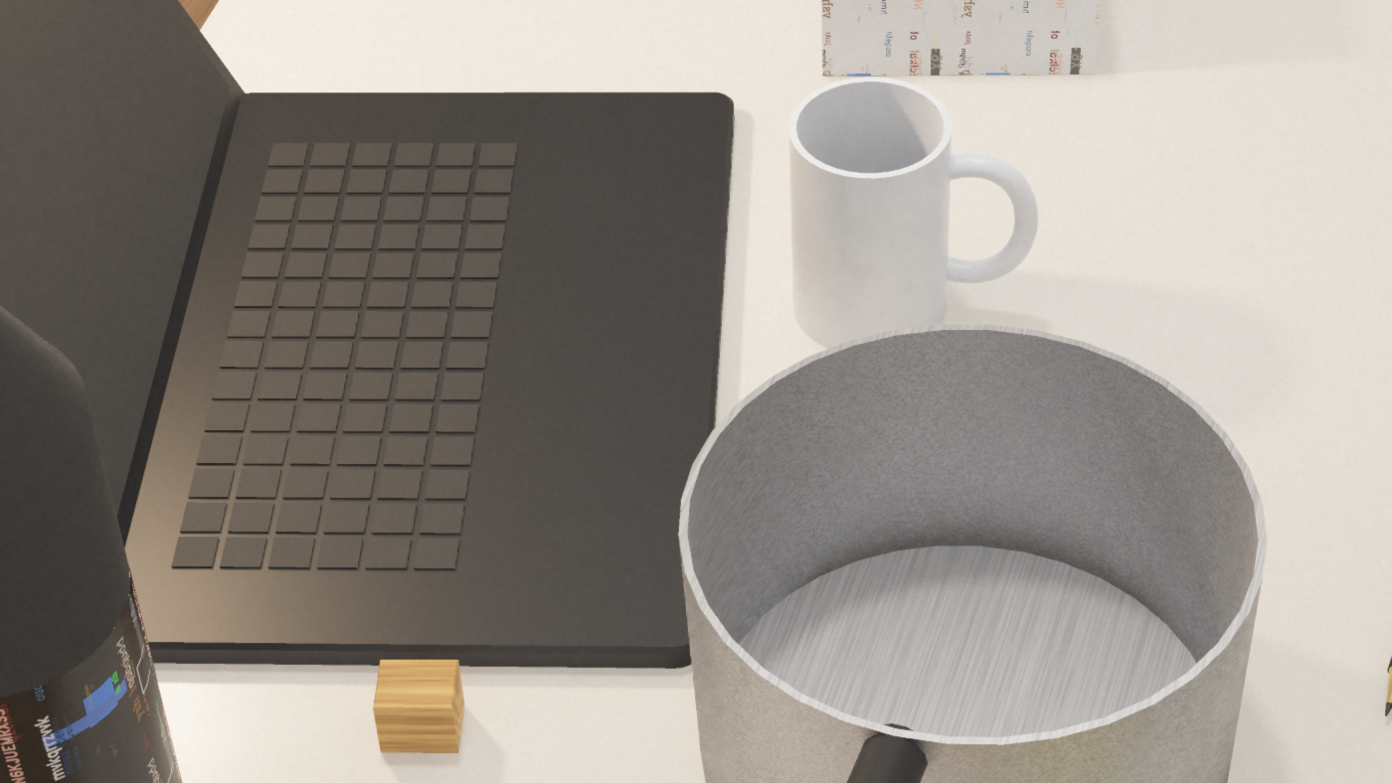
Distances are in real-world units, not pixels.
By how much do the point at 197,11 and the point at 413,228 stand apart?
1603 millimetres

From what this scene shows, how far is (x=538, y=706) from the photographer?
1122mm

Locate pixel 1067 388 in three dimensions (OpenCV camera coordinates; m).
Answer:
(0.136, -0.001, 1.101)

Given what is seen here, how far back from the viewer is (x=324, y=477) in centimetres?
119.7

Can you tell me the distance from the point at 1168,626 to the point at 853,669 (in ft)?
0.40

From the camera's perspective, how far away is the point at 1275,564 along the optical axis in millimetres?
1160

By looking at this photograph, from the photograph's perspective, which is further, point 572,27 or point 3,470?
point 572,27

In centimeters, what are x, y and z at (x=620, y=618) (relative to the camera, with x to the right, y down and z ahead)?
(-2.8, 8.6, 113.7)

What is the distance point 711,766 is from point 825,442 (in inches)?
5.19

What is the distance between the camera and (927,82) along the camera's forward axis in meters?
1.39

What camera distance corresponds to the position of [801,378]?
1.09 metres

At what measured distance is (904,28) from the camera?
4.511ft

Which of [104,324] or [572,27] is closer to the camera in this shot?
[104,324]

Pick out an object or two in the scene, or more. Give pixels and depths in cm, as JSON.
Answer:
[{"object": "laptop", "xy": [371, 344], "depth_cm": 125.4}, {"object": "block", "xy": [419, 705], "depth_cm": 109.0}]

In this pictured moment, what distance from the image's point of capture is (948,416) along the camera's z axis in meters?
1.12

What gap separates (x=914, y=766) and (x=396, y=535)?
297mm

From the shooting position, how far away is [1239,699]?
3.392 feet

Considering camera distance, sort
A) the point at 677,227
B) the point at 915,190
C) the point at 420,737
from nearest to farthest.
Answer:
the point at 420,737 → the point at 915,190 → the point at 677,227
